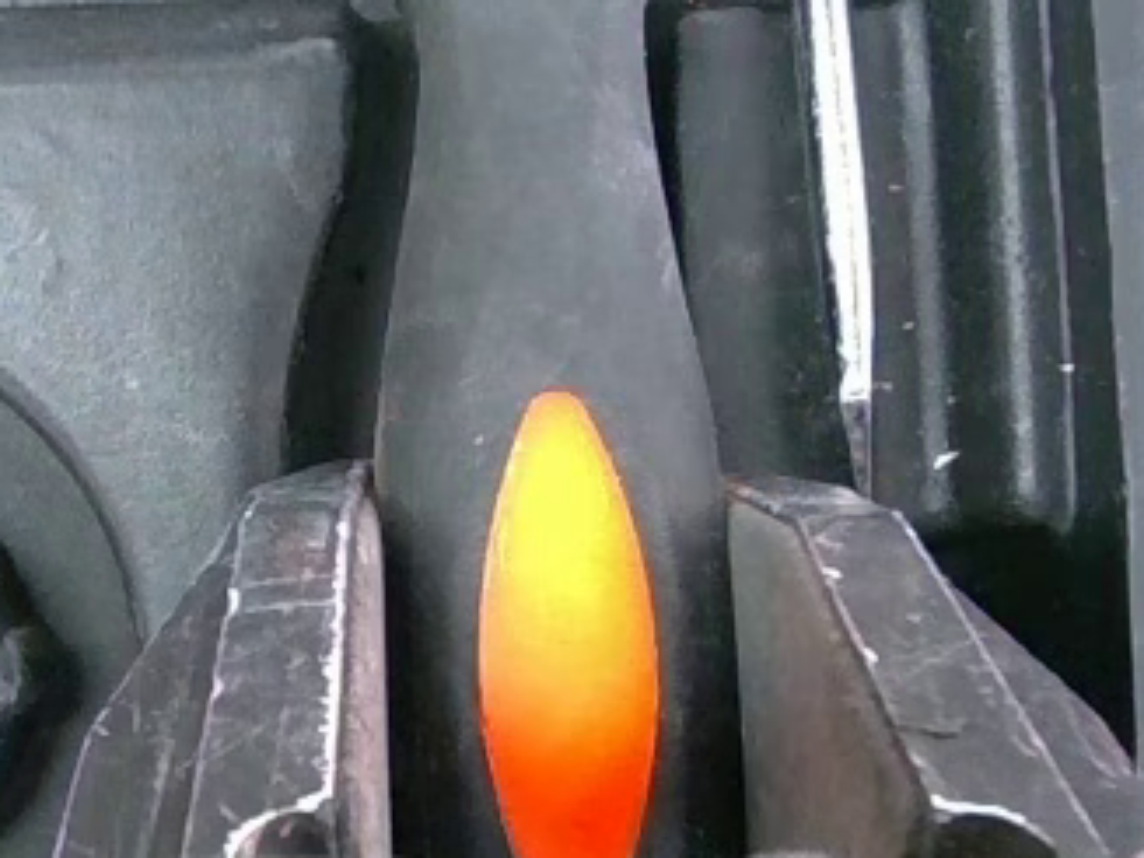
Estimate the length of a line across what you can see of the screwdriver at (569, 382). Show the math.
Physical size: about 2.1 cm
Edges: (378, 393), (699, 375)
Apparent size = sqrt((699 - 378)^2 + (393 - 375)^2) = 322 px
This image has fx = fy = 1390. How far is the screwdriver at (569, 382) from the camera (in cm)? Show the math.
Distance = focal length * physical size / apparent size = 1390 * 2.1 / 322 = 9.1 cm
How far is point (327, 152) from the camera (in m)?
0.105
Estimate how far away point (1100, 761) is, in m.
0.065
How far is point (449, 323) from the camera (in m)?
0.090
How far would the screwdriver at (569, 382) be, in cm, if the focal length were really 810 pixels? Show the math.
Distance = focal length * physical size / apparent size = 810 * 2.1 / 322 = 5.3 cm
